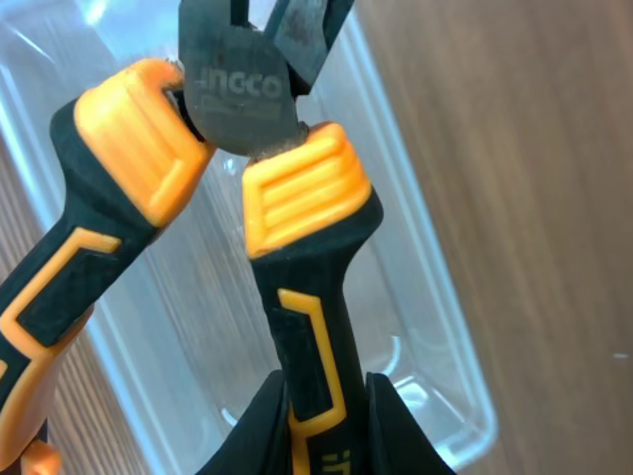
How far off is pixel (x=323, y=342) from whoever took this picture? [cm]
7.1
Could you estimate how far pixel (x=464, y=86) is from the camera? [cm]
33.5
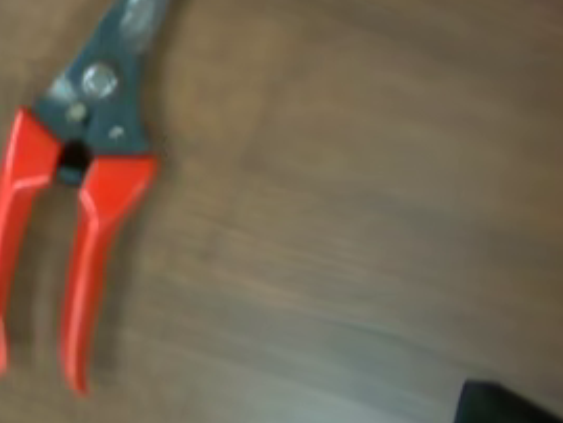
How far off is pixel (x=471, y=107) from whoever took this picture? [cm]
25.1
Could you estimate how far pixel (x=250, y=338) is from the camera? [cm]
26.3
